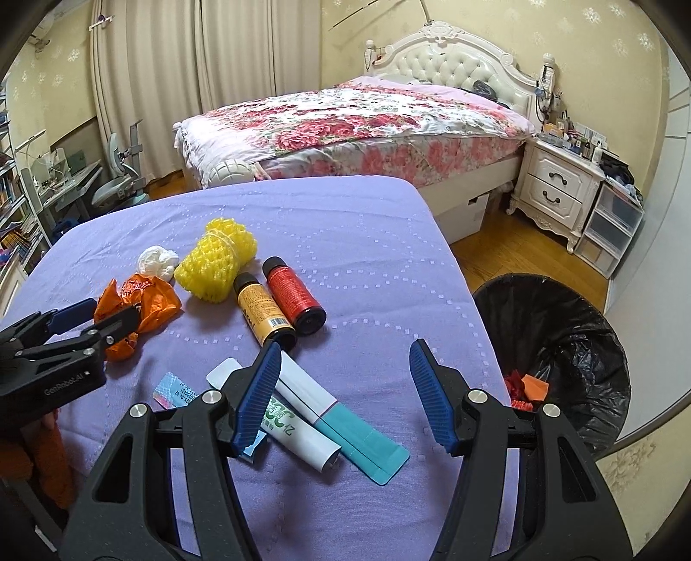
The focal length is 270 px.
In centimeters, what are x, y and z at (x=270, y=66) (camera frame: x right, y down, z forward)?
(-80.2, -225.0, 206.7)

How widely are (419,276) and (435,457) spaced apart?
0.449ft

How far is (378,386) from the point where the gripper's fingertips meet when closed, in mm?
36

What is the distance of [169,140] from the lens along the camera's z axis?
1.95 meters

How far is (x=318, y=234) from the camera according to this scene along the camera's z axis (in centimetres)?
25.9

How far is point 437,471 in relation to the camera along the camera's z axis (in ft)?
0.35

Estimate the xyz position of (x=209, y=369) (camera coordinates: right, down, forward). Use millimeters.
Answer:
(-92, 61, 155)

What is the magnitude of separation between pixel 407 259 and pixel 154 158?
2885mm

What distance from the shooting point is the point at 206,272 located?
17.3 centimetres

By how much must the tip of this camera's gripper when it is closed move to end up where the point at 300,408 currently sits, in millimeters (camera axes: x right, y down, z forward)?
(-26, 33, 1)

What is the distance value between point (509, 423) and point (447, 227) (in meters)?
1.21

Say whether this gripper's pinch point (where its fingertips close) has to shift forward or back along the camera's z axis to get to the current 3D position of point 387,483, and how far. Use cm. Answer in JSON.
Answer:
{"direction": "back", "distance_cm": 2.4}

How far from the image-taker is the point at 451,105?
1.15 m

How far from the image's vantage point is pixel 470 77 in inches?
56.98

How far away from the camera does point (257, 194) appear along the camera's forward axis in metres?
0.34

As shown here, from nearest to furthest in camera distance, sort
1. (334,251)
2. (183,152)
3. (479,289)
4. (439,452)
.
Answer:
(439,452) → (334,251) → (479,289) → (183,152)

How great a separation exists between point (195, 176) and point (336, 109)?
56.3 cm

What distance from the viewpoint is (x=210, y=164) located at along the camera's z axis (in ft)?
1.58

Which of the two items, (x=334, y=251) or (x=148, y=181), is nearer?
(x=334, y=251)

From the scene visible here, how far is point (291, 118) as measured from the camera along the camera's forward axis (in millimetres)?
753

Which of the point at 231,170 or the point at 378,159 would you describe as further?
the point at 378,159

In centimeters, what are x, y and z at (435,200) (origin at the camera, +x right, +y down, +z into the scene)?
(34.3, -30.2, 95.7)

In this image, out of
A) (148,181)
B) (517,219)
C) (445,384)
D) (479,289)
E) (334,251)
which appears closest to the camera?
(445,384)

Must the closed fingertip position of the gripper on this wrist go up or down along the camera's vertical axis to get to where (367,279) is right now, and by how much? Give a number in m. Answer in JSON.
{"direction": "up", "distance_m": 0.036}

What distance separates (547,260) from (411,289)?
1470 mm

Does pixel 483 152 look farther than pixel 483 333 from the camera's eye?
Yes

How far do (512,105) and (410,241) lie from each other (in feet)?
6.53
